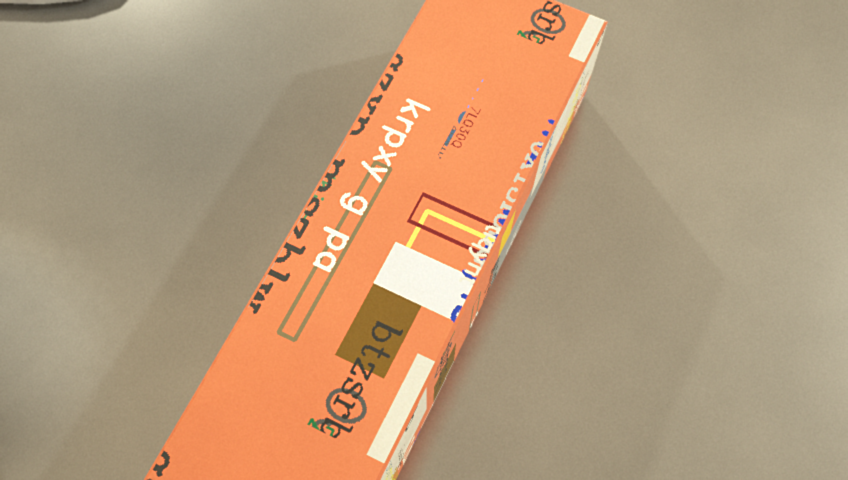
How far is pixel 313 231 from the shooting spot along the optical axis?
226 mm

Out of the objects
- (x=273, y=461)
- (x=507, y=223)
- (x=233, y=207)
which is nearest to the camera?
(x=273, y=461)

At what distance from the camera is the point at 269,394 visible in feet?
0.693

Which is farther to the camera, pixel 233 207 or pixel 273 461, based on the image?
pixel 233 207

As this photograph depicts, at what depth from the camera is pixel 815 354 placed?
25.5cm

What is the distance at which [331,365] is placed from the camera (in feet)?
0.701

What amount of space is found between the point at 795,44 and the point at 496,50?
0.109 m

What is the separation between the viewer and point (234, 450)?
20.7 cm

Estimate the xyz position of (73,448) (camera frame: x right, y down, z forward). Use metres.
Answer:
(-0.093, 0.055, 0.245)

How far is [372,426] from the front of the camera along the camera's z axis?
208mm

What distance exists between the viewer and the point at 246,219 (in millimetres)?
270

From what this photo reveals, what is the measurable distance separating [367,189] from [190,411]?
6.7cm

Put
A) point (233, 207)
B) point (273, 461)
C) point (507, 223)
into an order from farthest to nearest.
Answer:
point (233, 207), point (507, 223), point (273, 461)

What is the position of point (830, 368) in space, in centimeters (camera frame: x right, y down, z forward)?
(11.1, 3.5, 25.3)

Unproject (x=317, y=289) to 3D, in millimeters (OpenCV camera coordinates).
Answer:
(-25, 12, 220)

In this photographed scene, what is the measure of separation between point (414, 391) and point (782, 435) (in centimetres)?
10.5

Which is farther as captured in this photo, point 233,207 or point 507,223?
point 233,207

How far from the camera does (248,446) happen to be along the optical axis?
207 millimetres

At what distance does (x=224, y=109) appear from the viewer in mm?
283

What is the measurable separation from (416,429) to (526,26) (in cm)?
11.0

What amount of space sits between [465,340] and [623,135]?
80mm

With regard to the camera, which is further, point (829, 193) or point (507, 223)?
point (829, 193)

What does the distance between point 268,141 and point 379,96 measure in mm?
53
